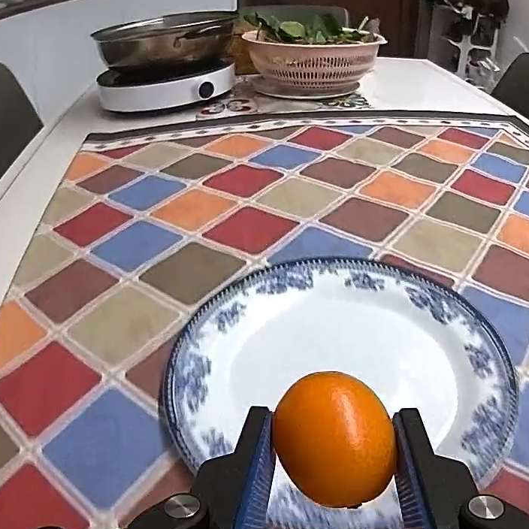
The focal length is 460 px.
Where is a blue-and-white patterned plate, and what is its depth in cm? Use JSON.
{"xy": [390, 327], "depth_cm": 32.1}
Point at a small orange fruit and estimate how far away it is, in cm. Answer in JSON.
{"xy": [331, 429], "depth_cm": 10.2}
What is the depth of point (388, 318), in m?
0.327
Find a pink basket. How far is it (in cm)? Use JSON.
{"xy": [294, 66], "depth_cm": 65.9}
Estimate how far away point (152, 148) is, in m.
0.563
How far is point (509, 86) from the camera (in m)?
0.843
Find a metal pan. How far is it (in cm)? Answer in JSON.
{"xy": [177, 39], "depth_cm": 59.0}
